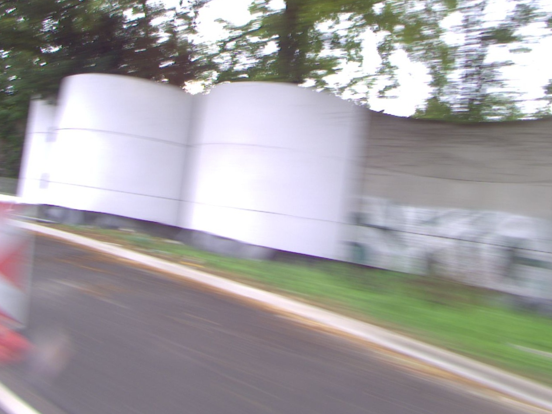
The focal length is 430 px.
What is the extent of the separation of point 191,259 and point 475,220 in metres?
7.19

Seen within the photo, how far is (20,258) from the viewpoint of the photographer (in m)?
7.29

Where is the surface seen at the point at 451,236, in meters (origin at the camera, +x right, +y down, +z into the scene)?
(4.63, 0.73, 11.17)

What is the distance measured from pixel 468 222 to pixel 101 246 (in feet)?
29.2

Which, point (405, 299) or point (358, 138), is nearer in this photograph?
point (405, 299)

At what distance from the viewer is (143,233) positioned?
11788 millimetres

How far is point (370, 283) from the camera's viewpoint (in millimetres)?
7686

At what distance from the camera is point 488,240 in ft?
34.9

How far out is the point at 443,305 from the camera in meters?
6.62

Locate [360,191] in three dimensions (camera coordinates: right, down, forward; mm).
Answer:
(2174, -397, 11047)

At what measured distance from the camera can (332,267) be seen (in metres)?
8.69

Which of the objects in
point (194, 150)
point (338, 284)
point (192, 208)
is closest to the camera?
point (338, 284)

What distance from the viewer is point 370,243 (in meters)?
11.3

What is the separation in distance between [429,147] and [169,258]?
734 cm

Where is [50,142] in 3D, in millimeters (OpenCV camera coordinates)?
(-7396, -2033, 14426)

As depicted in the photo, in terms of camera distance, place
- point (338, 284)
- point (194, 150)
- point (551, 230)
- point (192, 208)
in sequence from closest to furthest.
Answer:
point (338, 284) < point (551, 230) < point (192, 208) < point (194, 150)

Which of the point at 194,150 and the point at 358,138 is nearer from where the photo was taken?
the point at 358,138

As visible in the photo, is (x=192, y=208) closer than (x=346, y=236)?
No

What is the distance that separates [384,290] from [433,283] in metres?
0.81

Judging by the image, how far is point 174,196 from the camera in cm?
1238

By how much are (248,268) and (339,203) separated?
3.40 m

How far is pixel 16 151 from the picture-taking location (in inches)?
780

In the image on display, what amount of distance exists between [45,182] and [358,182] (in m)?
10.1
